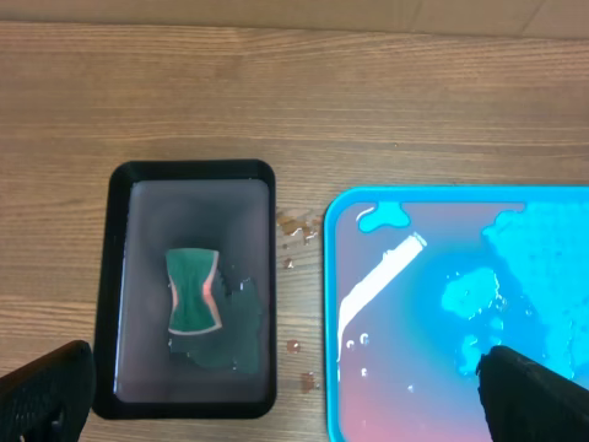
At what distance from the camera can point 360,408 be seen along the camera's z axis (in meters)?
0.423

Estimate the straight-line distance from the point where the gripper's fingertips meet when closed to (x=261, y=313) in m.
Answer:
0.359

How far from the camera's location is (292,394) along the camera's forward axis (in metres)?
0.427

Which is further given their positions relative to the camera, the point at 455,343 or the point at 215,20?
the point at 215,20

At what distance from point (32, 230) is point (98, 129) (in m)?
0.147

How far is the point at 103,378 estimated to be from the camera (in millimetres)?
421

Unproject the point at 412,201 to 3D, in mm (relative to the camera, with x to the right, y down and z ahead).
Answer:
(142, -23, 480)

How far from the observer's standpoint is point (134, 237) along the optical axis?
0.467m

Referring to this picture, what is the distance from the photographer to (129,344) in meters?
0.437

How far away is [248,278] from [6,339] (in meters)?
0.279

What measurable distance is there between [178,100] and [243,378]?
35.1 cm

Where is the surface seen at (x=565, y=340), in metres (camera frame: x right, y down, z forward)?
(0.300, 0.133, 0.441)

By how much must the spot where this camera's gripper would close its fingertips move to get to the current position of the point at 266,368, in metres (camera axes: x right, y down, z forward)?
(-0.028, 0.127, 0.337)

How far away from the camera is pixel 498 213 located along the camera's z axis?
47.7cm

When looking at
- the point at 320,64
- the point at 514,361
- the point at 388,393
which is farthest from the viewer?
the point at 320,64

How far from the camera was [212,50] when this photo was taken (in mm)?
533

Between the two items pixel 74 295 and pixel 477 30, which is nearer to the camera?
pixel 74 295

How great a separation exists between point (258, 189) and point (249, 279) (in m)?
0.108

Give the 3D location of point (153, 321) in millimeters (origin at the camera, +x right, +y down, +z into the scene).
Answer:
(-158, 112, 443)

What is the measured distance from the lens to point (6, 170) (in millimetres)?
488

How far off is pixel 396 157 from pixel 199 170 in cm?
24.2

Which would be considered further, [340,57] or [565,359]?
[340,57]

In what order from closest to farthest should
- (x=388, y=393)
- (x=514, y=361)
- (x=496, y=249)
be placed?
(x=514, y=361)
(x=388, y=393)
(x=496, y=249)

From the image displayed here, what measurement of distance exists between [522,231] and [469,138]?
0.131 m

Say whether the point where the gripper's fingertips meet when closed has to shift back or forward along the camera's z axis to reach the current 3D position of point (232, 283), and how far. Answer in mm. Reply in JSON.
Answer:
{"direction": "forward", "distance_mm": 359}

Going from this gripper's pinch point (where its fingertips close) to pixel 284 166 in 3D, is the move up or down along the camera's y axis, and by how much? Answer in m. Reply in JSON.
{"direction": "up", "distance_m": 0.101}

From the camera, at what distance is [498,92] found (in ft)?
1.709
